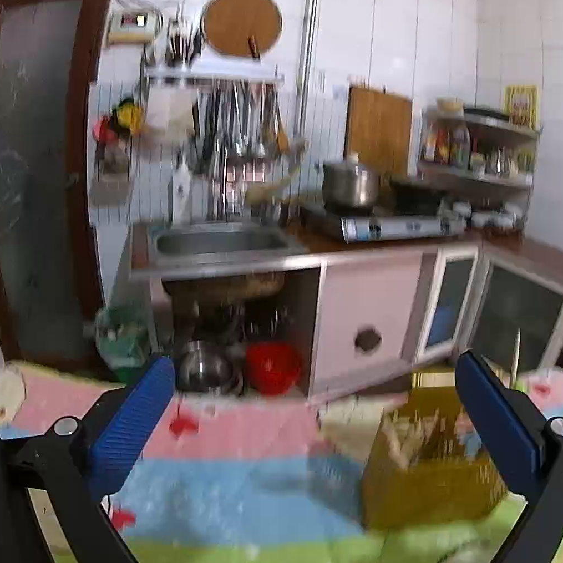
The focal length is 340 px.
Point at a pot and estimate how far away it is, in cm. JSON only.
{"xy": [348, 183], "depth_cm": 131.4}
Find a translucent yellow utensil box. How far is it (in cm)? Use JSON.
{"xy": [430, 477], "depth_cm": 23.7}
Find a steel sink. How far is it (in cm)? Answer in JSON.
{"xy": [218, 242], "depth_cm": 117.7}
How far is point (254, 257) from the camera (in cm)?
104.9
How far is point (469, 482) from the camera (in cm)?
24.4
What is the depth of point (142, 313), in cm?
133.3
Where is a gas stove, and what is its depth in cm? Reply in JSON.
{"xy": [384, 225], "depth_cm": 130.3}
